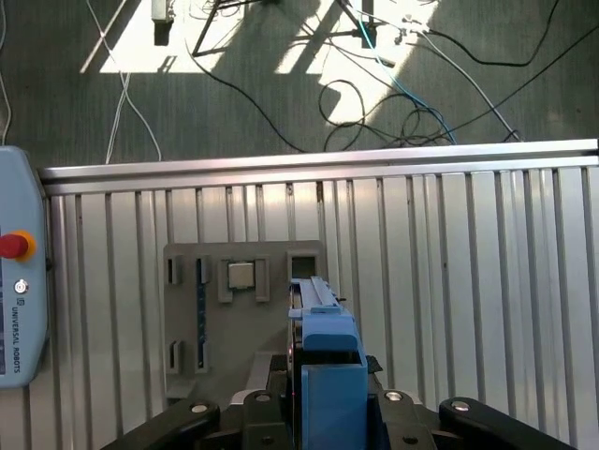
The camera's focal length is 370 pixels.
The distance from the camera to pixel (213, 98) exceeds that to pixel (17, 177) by 2.9 feet.
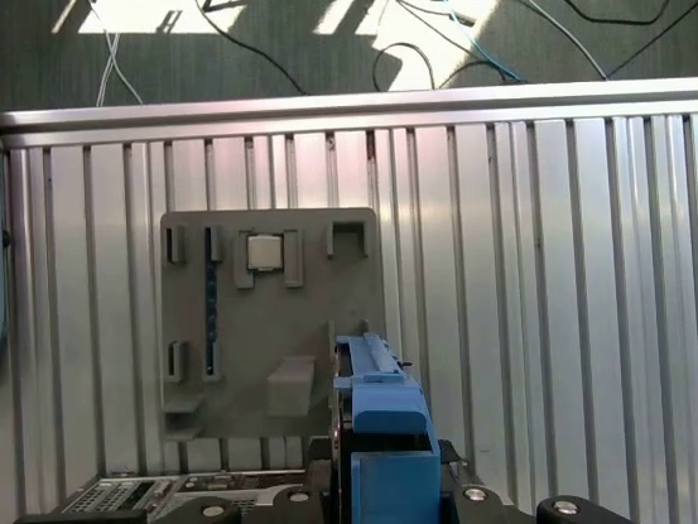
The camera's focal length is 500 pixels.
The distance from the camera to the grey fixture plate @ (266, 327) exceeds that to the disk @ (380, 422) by 1.2 feet.
